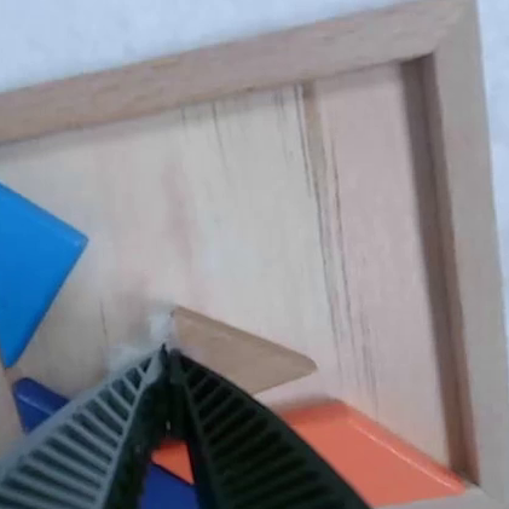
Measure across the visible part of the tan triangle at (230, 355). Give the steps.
True size ≈ 2.8 cm
Endpoints: (173, 333), (293, 380)
Apparent size = √((293 − 173)² + (380 − 333)²) = 129 px
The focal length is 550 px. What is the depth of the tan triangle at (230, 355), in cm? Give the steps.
Distance from the camera = focal length × true size / apparent size = 550 × 2.8 / 129 = 11.9 cm
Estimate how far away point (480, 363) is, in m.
0.115
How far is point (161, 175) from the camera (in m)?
0.109
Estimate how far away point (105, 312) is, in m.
0.117
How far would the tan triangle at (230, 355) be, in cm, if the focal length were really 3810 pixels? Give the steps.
Distance from the camera = focal length × true size / apparent size = 3810 × 2.8 / 129 = 82.7 cm
